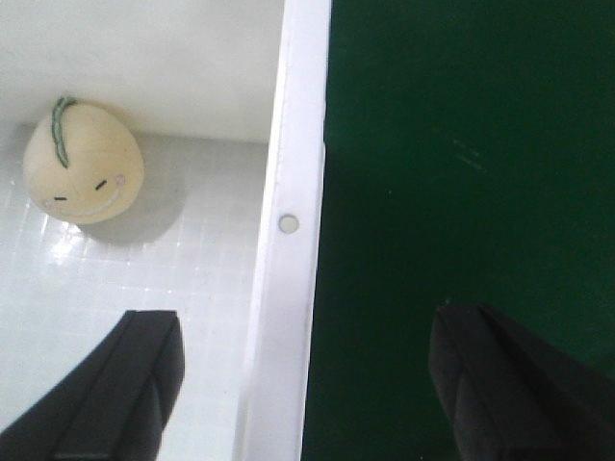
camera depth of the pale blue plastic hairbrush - no pale blue plastic hairbrush visible
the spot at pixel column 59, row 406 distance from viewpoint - 7.7 centimeters
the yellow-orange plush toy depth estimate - 30.0 centimeters
